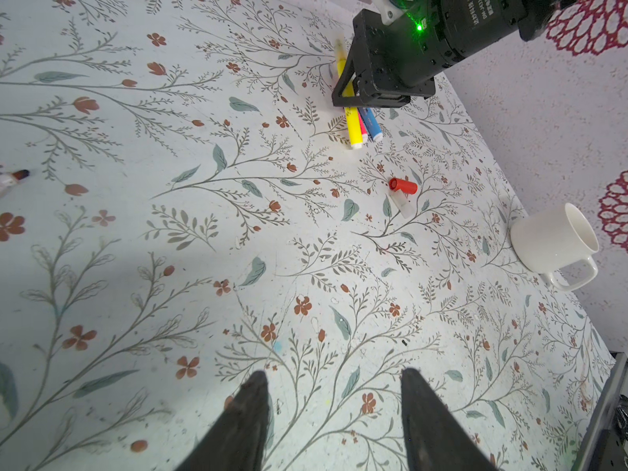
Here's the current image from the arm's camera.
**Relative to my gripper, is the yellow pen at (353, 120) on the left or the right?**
right

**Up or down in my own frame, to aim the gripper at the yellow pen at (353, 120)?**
up

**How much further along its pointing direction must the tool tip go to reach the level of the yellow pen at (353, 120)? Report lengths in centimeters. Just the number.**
30.7

